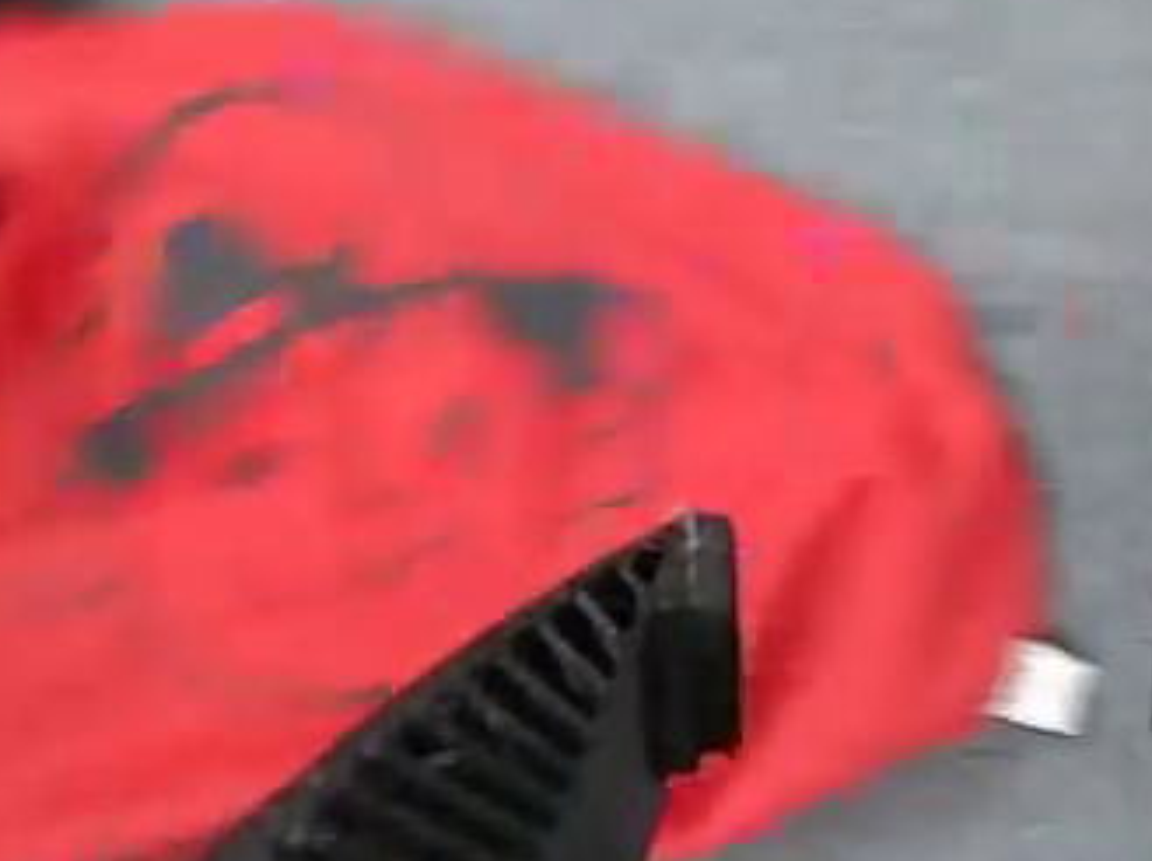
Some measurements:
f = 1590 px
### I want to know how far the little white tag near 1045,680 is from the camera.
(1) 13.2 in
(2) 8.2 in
(1) 13.2 in

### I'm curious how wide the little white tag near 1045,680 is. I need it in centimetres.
2.0 cm.

